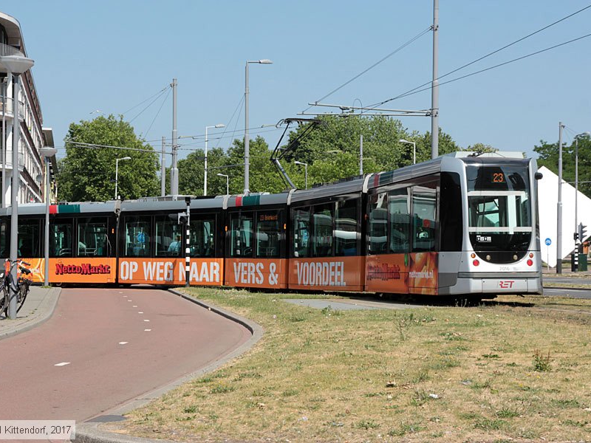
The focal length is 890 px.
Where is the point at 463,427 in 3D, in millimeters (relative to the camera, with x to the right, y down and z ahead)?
(1290, 1580, 6809)

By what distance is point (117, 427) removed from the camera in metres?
7.30

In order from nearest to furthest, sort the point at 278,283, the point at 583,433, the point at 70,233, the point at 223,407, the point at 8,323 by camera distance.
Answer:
the point at 583,433, the point at 223,407, the point at 8,323, the point at 278,283, the point at 70,233

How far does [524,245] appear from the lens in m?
19.7

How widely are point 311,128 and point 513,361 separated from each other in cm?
2203

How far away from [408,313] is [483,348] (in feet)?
17.7

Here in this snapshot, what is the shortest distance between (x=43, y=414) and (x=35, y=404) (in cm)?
63

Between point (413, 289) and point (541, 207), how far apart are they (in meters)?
30.4

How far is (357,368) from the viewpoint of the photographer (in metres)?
9.87

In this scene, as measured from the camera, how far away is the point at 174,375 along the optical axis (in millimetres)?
11026

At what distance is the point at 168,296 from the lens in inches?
1131

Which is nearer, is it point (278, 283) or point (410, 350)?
point (410, 350)

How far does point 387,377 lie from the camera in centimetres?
914

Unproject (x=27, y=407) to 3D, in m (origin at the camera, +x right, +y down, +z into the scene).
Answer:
(-2.66, 1.84, 8.76)

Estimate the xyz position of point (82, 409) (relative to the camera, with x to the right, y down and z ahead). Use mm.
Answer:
(-2090, 1844, 8661)

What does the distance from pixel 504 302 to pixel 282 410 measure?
14.5 meters

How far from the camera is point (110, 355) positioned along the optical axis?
520 inches

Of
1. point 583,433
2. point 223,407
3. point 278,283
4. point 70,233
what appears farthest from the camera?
point 70,233

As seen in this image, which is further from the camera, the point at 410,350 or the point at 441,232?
the point at 441,232

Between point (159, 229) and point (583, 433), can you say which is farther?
point (159, 229)

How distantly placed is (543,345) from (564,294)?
15.2 m

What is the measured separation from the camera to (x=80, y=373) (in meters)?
11.3

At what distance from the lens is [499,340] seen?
11580mm
